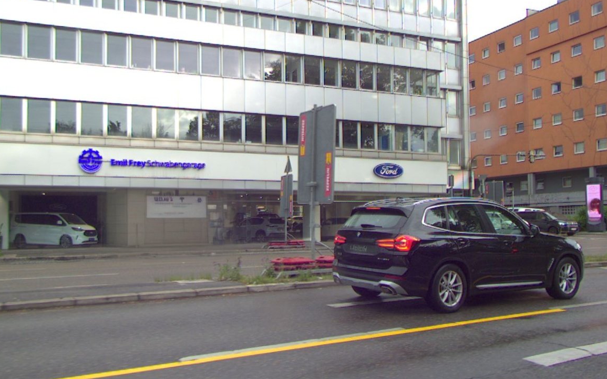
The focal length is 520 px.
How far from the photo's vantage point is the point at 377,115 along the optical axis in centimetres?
3265

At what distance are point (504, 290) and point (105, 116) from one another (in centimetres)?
2680

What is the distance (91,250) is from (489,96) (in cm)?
7203

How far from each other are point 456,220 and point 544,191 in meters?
70.3

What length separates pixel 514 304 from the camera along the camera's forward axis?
327 inches

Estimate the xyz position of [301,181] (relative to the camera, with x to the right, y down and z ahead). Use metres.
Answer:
(-0.07, -0.18, 11.72)

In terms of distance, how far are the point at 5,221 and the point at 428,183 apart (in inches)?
991

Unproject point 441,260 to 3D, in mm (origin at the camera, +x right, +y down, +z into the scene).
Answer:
(2024, 1017, 8059)

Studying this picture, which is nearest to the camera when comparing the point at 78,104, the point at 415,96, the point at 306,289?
the point at 306,289

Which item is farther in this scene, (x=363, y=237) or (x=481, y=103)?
(x=481, y=103)

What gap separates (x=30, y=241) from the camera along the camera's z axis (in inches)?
967

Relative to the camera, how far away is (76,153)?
2418cm

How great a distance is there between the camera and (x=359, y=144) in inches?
1267

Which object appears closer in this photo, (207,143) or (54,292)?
(54,292)

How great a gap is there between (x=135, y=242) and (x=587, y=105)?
202 feet

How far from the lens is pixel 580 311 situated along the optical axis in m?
7.79

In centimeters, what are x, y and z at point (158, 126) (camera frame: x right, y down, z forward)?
(-915, -381, 3189)

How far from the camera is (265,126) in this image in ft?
119

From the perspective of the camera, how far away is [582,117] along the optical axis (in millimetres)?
68646

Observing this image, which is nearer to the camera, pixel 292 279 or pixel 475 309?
pixel 475 309

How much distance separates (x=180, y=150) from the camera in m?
26.6

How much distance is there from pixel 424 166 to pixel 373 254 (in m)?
27.1

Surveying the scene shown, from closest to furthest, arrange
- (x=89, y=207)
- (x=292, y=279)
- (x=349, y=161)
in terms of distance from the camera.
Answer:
1. (x=292, y=279)
2. (x=349, y=161)
3. (x=89, y=207)
